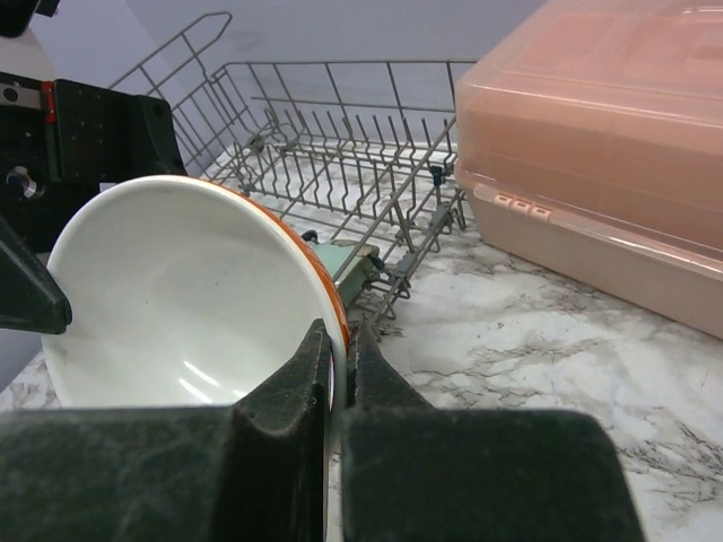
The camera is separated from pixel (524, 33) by 41 cm.
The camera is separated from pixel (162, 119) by 25 cm.
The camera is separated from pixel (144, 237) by 16 cm.
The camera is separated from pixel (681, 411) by 36 cm.
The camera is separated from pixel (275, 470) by 5 cm.
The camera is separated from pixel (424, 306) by 51 cm.
